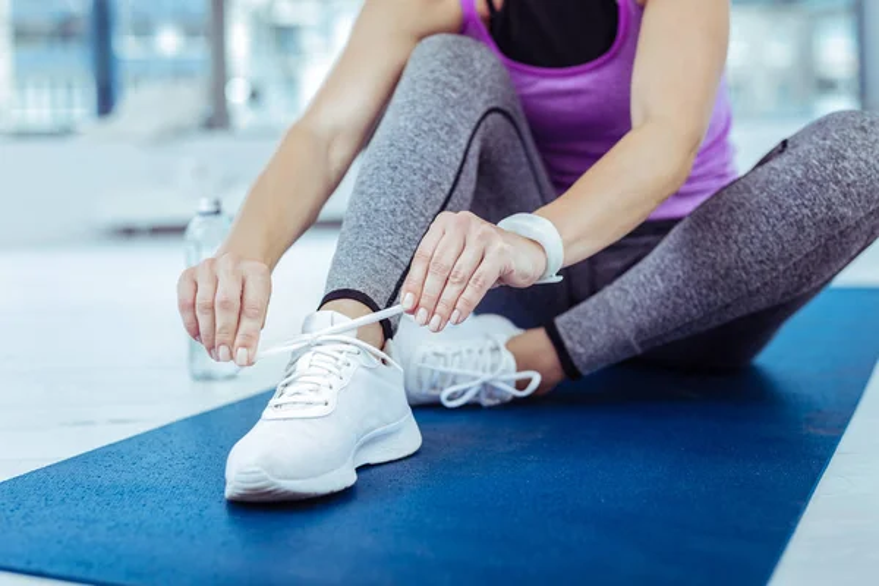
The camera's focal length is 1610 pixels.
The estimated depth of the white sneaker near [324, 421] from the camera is 134cm.
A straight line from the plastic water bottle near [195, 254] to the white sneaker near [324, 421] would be 83cm long.
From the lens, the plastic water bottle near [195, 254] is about 212cm away.
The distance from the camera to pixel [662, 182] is 144cm.
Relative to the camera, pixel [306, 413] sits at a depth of 133cm.
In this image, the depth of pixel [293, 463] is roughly 129cm.
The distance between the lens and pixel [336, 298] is 142cm.
